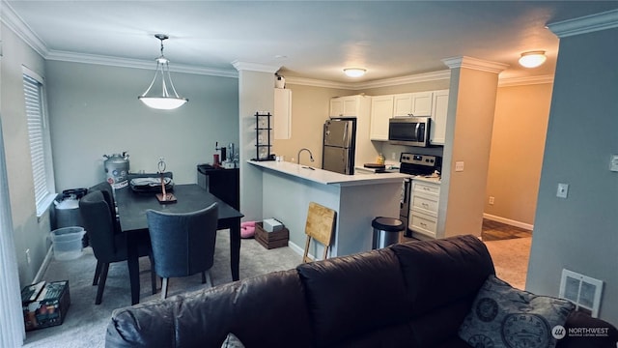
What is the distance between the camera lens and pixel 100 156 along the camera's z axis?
4656 mm

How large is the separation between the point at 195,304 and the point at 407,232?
13.6 feet

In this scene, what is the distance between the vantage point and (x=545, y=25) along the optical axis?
2.69 m

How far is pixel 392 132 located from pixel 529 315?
3952mm

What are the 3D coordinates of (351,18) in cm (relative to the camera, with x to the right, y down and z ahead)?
(35, -127, 263)

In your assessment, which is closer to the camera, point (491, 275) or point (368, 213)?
point (491, 275)

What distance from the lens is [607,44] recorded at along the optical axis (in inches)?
97.8

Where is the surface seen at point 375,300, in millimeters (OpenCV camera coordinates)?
(338, 645, 1644)

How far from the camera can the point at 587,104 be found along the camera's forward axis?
2590 millimetres

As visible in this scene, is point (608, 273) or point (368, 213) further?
point (368, 213)

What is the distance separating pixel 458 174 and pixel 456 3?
2529mm

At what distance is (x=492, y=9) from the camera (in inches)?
92.6

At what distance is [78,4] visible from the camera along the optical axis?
246 centimetres

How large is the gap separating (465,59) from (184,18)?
10.6 ft

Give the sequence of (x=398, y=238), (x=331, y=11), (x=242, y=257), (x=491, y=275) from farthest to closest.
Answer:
(x=242, y=257) > (x=398, y=238) > (x=331, y=11) > (x=491, y=275)

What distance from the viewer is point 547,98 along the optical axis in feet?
16.6

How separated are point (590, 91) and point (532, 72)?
106 inches

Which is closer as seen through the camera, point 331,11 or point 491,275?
point 491,275

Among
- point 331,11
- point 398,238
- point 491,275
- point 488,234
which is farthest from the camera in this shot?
point 488,234

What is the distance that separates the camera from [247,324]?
137 centimetres

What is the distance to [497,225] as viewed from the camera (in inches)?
222

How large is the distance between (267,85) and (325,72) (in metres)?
1.07

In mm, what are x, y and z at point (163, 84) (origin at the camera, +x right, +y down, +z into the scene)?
(-2147, -1320, 4746)
